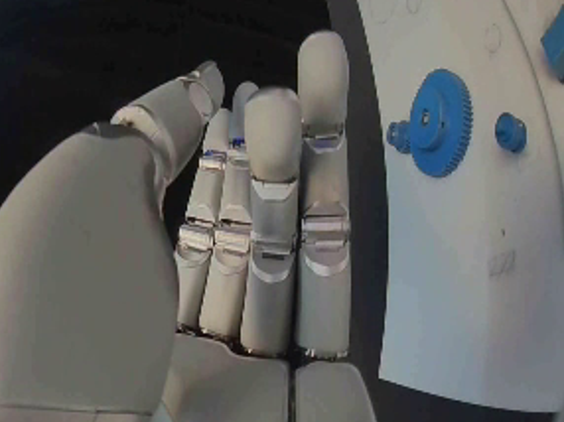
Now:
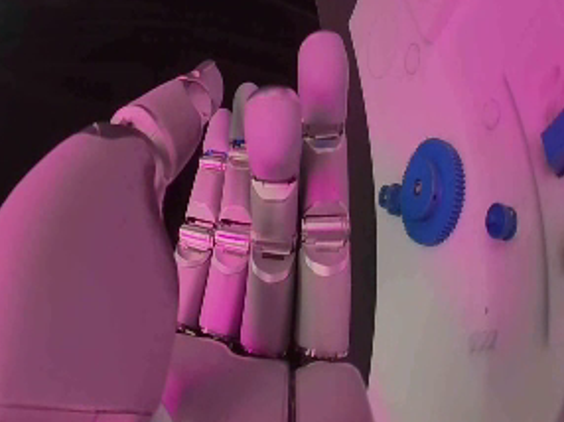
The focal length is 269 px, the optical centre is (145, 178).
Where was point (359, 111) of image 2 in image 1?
[364, 60]
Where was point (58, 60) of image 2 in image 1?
[60, 36]
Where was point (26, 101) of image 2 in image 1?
[30, 79]
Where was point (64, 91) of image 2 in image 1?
[68, 66]
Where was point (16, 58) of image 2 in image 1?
[19, 38]
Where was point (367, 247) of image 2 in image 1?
[378, 191]
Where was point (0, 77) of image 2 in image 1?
[4, 58]
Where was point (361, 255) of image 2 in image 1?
[372, 200]
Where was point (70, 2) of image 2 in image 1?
out of view
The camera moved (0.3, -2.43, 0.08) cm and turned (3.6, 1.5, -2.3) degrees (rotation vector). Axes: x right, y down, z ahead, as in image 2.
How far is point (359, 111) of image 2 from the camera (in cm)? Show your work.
Match in image 1: (364, 60)
Lens distortion: too large to triangulate
Depth ≈ 26.7 cm
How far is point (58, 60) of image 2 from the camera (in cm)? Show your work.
Match in image 1: (60, 36)
Lens distortion: too large to triangulate
Depth ≈ 90.3 cm
